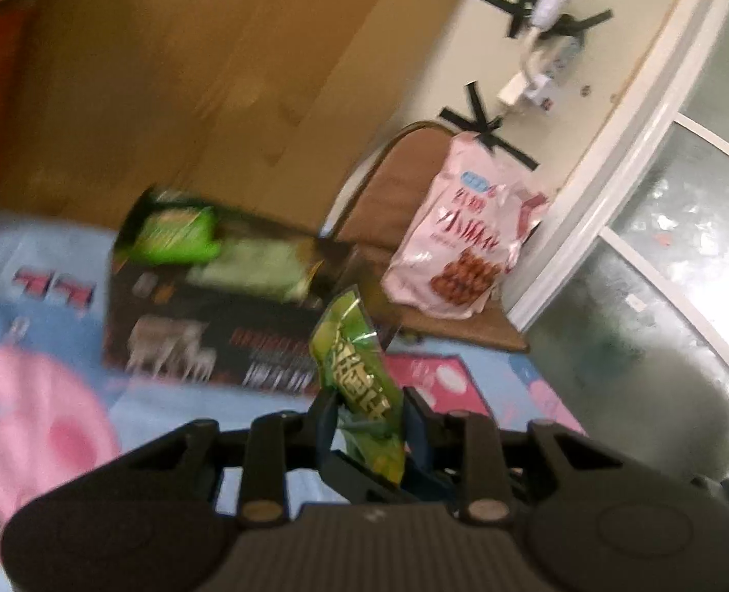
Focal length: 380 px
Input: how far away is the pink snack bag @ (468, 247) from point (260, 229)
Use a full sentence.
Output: The segment joining point (260, 229) and the pink snack bag @ (468, 247) has a length of 253 mm.
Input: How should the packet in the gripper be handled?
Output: Hold it gently so the thin wrapper doesn't tear and the contents aren't crushed.
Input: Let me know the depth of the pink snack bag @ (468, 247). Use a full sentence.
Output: Along the camera's viewing axis, the pink snack bag @ (468, 247) is 449 mm out.
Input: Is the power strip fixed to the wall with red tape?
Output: No, the tape is black.
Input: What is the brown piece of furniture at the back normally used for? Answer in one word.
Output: Sitting
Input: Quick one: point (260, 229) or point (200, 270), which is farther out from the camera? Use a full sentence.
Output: Between point (260, 229) and point (200, 270), the one that lies farther from the camera is point (260, 229).
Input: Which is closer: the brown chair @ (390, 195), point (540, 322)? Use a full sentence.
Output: Of the two, the brown chair @ (390, 195) and point (540, 322), the one nearest the camera is the brown chair @ (390, 195).
